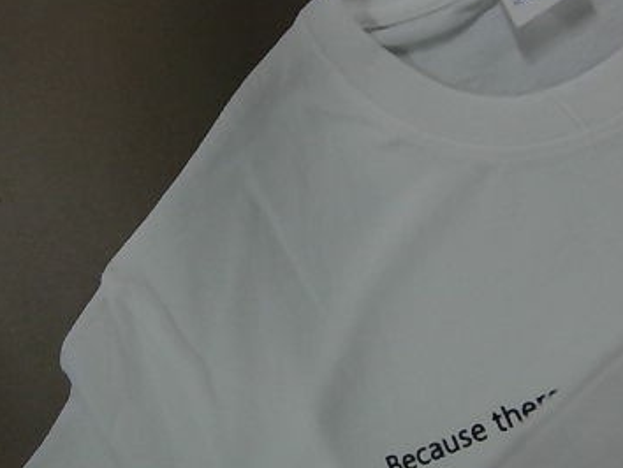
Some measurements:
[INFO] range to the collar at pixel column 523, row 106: 310 mm
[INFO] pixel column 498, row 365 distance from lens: 310 mm
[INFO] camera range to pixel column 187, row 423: 384 mm
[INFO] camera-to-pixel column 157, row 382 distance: 394 mm
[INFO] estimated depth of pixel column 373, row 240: 339 mm
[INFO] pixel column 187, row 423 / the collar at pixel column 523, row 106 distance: 209 mm
